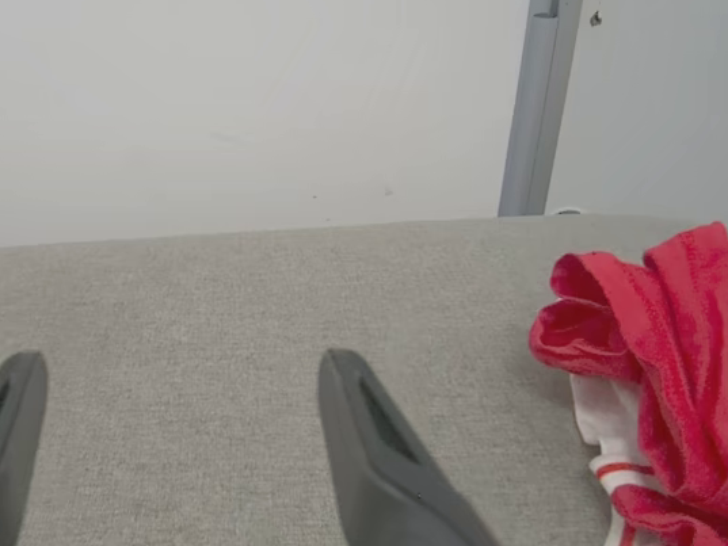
- What is the depth value of the spot at [37, 67]? Roughly is fine. Say it as you would aloud.
- Fifty-two centimetres
- Checking: how far is the spot at [285, 91] from my camera right now? Roughly is fine. Say it as you would aloud.
- Fifty-nine centimetres
- Order the spot at [11, 424] and the spot at [384, 316] by distance to the camera: which is closest?
- The spot at [11, 424]
- Is the distance from the camera to the spot at [571, 405] smaller than the distance from the camera to the spot at [378, 207]? Answer yes or no.
- Yes
